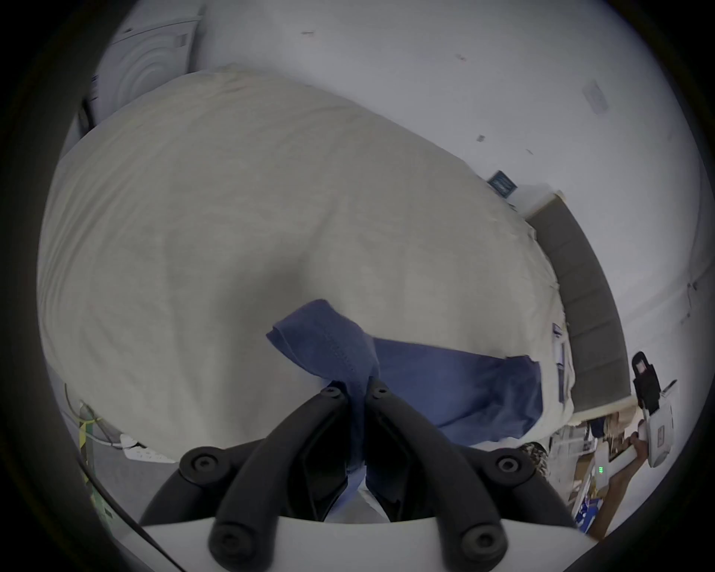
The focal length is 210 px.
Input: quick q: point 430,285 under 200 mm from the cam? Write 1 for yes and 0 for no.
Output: 0
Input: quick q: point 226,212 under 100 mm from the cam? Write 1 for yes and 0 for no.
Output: 0
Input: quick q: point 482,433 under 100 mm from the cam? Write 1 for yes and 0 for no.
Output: 0
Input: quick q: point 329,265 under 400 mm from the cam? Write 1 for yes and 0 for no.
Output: 1
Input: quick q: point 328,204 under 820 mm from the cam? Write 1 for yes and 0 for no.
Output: 1
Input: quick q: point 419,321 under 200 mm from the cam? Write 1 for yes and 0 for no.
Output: 0
